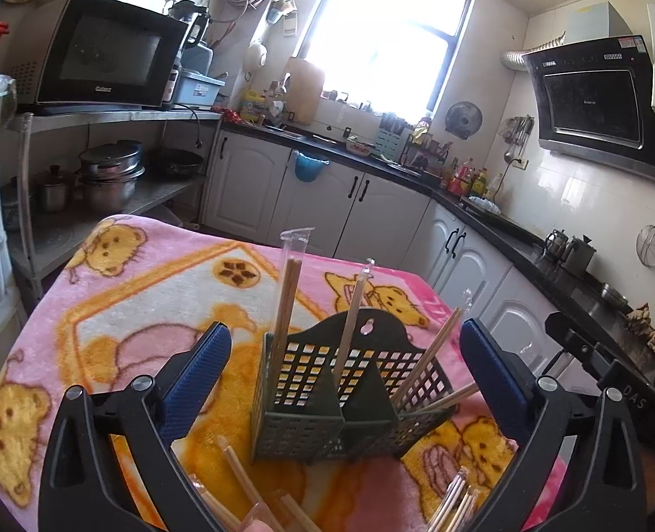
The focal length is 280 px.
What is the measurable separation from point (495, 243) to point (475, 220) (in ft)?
0.602

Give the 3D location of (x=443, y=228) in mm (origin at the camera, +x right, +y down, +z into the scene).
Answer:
(574, -180, 1305)

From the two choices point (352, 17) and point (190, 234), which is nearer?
point (190, 234)

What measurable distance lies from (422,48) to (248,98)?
4.581 ft

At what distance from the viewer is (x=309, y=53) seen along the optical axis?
1655 millimetres

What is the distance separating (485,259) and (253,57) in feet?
5.773

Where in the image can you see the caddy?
(342, 396)

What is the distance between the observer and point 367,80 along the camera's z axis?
5.737 ft

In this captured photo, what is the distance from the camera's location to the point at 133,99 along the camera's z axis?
1.644ft

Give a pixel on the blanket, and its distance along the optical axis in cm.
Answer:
(128, 323), 30.4 cm

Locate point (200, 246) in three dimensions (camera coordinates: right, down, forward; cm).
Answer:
(-26.0, -3.8, 53.4)

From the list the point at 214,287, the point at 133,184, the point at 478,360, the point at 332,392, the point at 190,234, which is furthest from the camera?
the point at 133,184

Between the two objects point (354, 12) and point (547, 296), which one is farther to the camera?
point (354, 12)

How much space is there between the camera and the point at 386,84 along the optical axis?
1.759m

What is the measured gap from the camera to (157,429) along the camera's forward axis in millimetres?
57

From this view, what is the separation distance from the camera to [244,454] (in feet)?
0.748

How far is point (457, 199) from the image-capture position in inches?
55.79

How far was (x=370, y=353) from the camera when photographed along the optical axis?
265 millimetres

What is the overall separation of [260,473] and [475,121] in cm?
230.7
